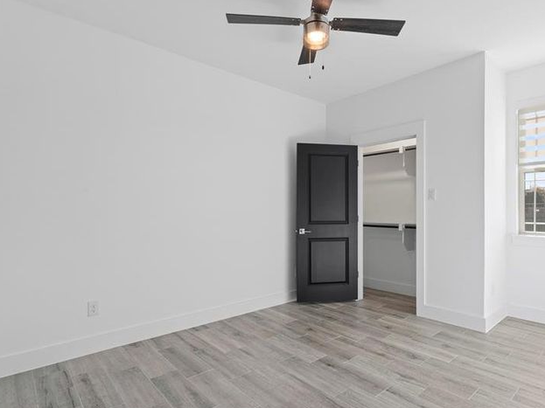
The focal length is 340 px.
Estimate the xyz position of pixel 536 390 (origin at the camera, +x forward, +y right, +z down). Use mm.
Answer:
(2235, 1861, 1311)

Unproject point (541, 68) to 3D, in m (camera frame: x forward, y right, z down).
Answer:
(3.55, 3.01, -1.51)

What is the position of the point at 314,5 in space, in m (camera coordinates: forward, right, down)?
(2.30, 0.30, -1.36)

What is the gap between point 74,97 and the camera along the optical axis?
122 inches

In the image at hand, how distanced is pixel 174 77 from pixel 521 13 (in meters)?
3.25

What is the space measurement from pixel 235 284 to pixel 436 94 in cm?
322

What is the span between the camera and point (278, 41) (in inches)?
128

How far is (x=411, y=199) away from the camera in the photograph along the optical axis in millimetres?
4939

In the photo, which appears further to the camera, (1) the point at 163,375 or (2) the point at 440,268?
(2) the point at 440,268

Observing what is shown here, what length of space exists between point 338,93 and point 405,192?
5.90 feet

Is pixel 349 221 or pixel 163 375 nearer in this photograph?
pixel 163 375

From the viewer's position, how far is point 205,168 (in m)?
3.87

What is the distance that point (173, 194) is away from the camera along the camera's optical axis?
3.64 meters

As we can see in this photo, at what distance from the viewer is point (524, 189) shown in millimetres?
3763

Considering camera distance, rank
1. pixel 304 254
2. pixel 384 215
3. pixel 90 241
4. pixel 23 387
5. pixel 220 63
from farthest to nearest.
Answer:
1. pixel 384 215
2. pixel 304 254
3. pixel 220 63
4. pixel 90 241
5. pixel 23 387

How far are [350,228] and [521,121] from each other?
242cm

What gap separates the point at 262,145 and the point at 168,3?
1.94 metres

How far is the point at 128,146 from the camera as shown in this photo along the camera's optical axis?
3363mm

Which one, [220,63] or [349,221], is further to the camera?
[349,221]

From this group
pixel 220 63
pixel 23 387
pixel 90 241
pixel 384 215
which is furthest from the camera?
pixel 384 215

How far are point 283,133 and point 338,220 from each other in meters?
1.42

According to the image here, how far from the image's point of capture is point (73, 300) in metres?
3.05

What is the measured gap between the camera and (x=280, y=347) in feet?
10.2
